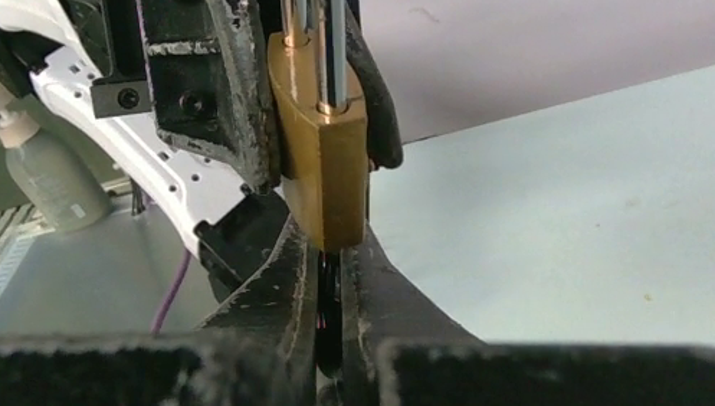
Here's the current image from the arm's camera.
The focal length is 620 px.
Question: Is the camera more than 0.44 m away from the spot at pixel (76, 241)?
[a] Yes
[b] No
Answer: a

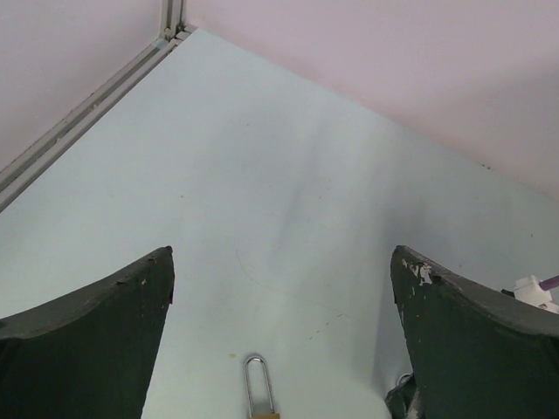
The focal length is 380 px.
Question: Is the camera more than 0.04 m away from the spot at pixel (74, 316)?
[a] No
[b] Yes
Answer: b

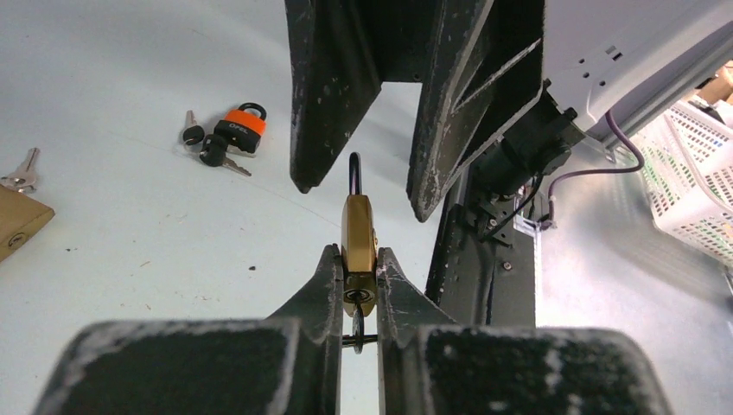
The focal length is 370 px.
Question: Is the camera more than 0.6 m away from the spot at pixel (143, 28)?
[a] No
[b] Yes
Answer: a

